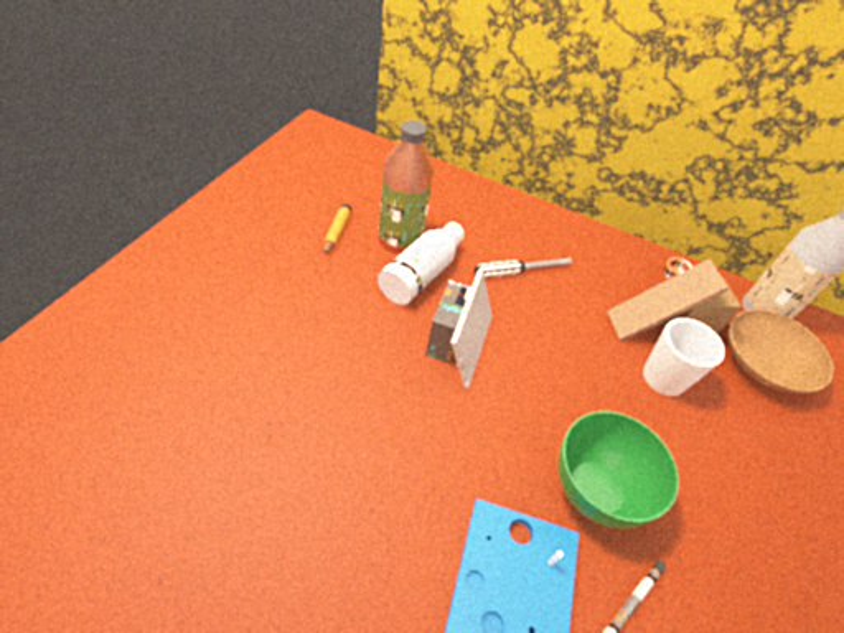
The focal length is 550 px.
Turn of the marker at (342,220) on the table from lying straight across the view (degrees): 78
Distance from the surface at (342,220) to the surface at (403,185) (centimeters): 14
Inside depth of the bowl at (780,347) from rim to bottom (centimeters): 3
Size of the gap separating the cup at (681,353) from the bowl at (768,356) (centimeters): 6
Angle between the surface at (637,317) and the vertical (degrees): 45
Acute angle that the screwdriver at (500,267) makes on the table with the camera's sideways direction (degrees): 15
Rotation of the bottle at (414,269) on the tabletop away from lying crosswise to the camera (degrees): 55
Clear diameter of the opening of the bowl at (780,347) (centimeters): 12
